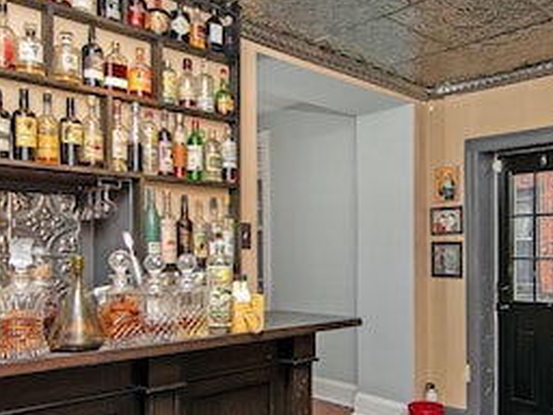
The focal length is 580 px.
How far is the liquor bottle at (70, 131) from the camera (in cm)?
239.1
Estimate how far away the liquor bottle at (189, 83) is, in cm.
285.2
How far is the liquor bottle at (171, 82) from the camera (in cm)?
277.4
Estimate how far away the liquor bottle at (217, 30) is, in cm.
298.8
